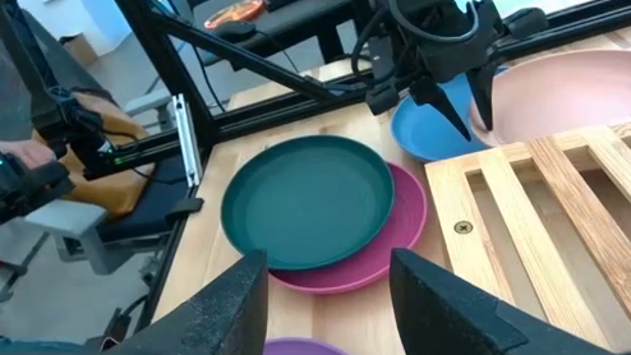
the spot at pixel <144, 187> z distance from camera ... 126 centimetres
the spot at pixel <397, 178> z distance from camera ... 48 centimetres
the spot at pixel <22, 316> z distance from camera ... 191 centimetres
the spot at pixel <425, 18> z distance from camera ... 37 centimetres
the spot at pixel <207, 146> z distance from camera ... 72 centimetres
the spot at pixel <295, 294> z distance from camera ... 42 centimetres
